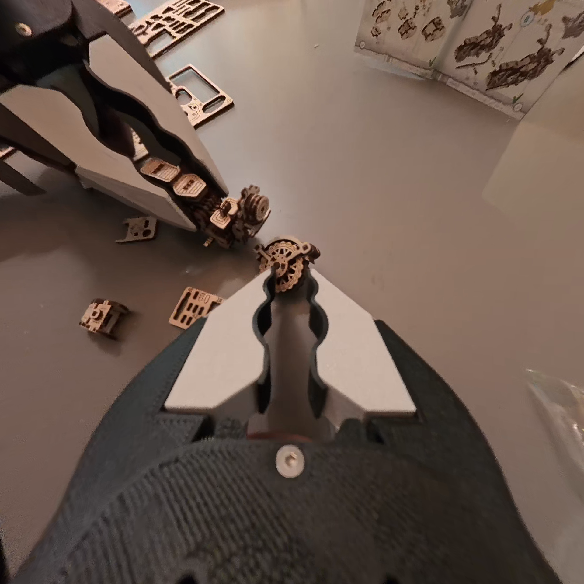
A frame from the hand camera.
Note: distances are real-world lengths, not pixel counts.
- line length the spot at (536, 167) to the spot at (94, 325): 0.33 metres.
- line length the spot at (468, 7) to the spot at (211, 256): 0.28 metres.
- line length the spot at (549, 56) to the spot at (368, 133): 0.13 metres.
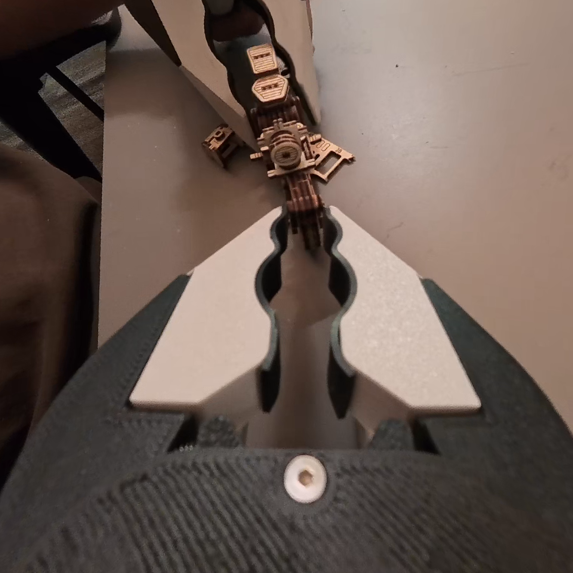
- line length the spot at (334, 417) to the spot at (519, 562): 0.11 metres.
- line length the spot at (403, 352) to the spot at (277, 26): 0.19 metres.
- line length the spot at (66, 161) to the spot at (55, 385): 0.38 metres.
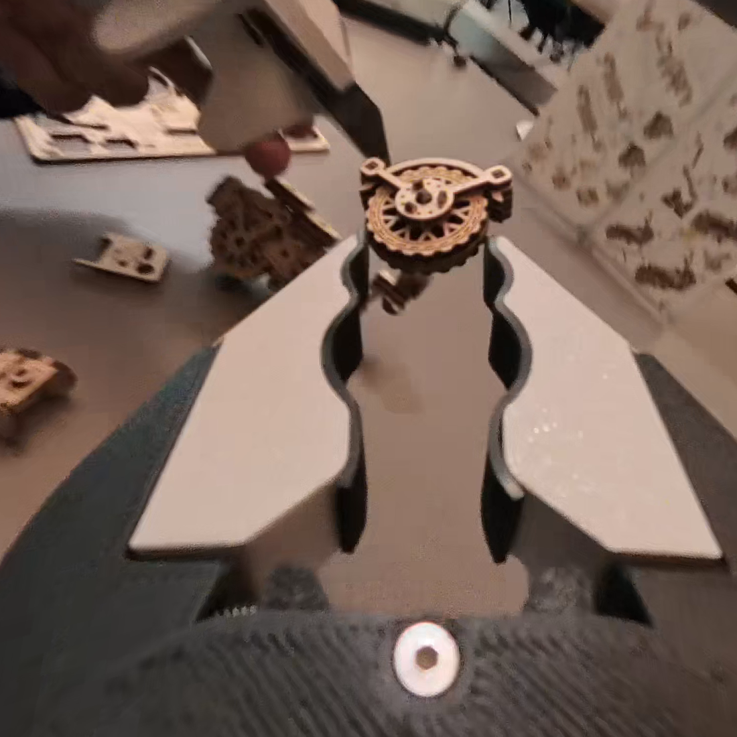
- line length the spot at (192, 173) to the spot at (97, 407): 0.15 metres.
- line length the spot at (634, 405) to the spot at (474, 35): 0.68 metres.
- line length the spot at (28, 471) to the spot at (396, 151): 0.30 metres.
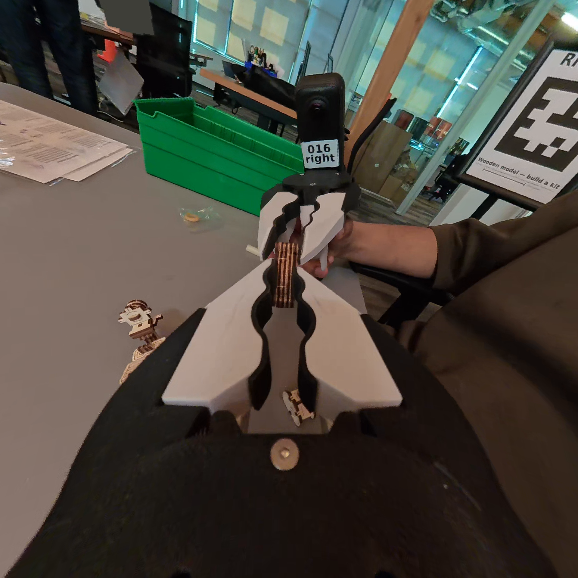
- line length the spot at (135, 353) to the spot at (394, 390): 0.18 metres.
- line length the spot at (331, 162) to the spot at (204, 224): 0.21 metres.
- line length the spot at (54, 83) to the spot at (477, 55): 6.09 metres.
